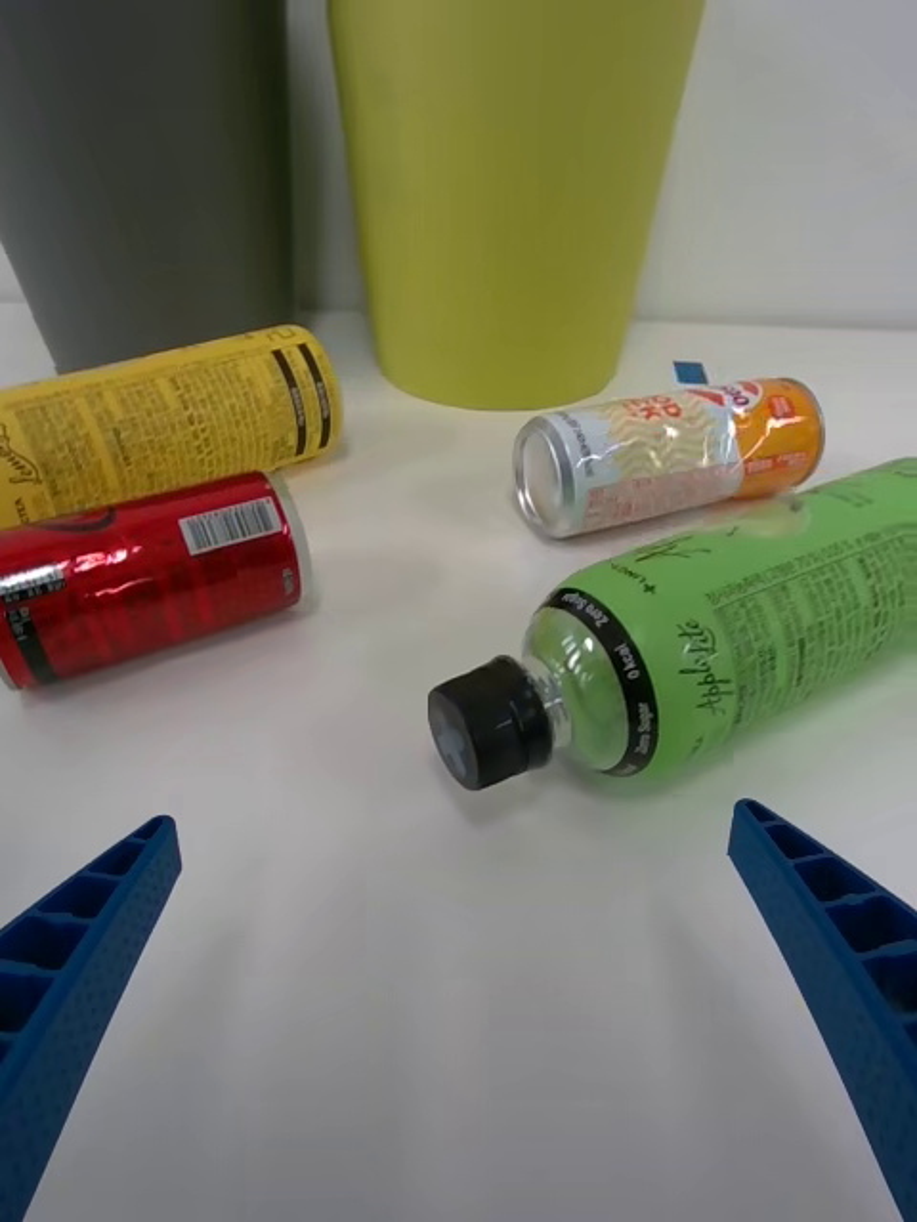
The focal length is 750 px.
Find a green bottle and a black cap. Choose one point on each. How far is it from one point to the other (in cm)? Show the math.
Green bottle: pixel (658, 659), depth: about 19.1 cm
Black cap: pixel (491, 722), depth: about 19.0 cm
Difference in the image plane: about 4.5 cm
Depth difference = 19.1 - 19.0 = 0.1 cm
Distance = sqrt(difference in the image plane^2 + depth difference^2) = sqrt(4.5^2 + 0.1^2) = 4.5 cm
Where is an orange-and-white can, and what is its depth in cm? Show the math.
Position in the image: (650, 455)
Edges: (516, 483), (822, 422)
Size in pixels = sqrt((822 - 516)^2 + (483 - 422)^2) = 312 px
Real size: about 13.9 cm
Distance from the camera = focal length * real size / size in pixels = 750 * 13.9 / 312 = 33.4 cm
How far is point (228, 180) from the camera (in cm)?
38.4
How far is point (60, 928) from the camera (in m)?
0.113
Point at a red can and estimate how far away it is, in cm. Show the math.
Position in the image: (100, 587)
Edges: (127, 504), (162, 646)
Size in pixels = sqrt((162 - 127)^2 + (646 - 504)^2) = 146 px
Real size: about 4.9 cm
Distance from the camera = focal length * real size / size in pixels = 750 * 4.9 / 146 = 25.2 cm
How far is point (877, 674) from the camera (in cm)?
26.7
